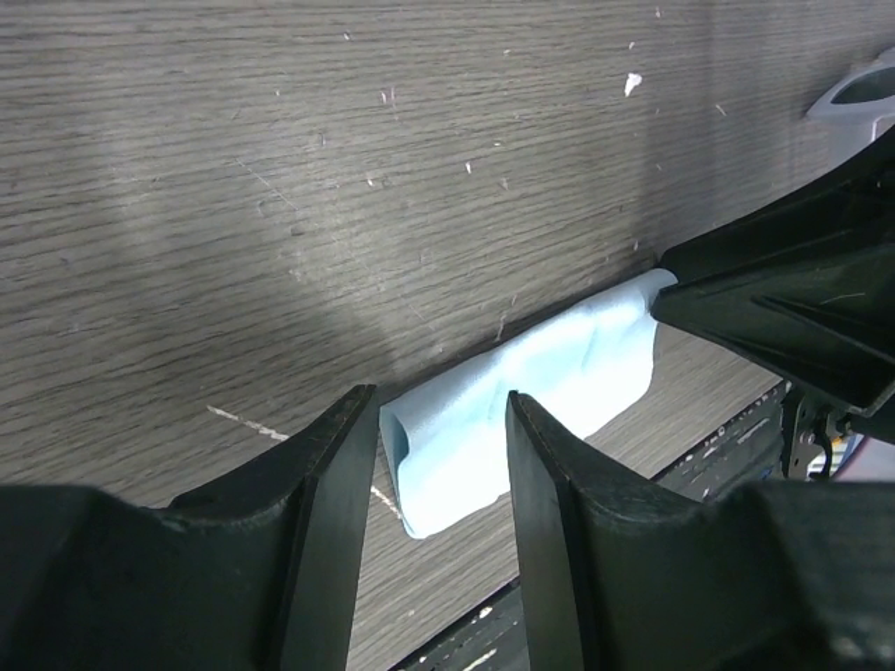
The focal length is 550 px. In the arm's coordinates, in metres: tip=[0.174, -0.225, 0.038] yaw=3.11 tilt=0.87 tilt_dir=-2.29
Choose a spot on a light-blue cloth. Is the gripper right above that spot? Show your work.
Light-blue cloth: at (582, 362)
Going straight down, the gripper lands at: (388, 374)
Gap right in the image ~ 0.085 m
Gap up in the image ~ -0.009 m, ignoring height (the point only appears above the landing spot because of the viewpoint)
Image right, in the arm's axes = (cos(yaw), sin(yaw)) = (cos(3.11), sin(3.11)) = (-1.000, 0.032)
Image up, in the arm's axes = (-sin(yaw), cos(yaw)) = (-0.032, -1.000)
Move = gap right * image right + gap up * image up = 0.085 * (-1.000, 0.032) + (-0.009) * (-0.032, -1.000) = (-0.085, 0.012) m
New position = tip + move = (0.174, -0.225) + (-0.085, 0.012) = (0.089, -0.213) m
Length of the move = sqrt((-0.085)**2 + 0.012**2) = 0.086 m
Lined up (within 0.02 m)? 0.086 >= 0.02, so no
